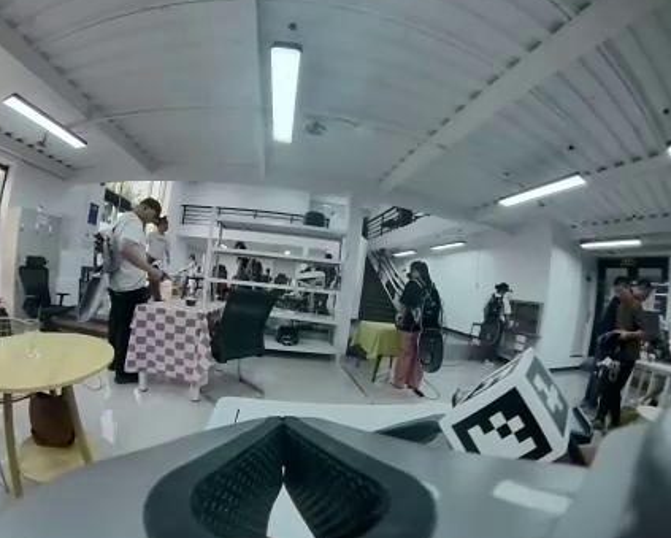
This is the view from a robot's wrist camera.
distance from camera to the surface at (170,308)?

1.59 metres

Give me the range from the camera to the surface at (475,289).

5.20 metres

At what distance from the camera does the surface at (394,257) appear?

6.64 metres

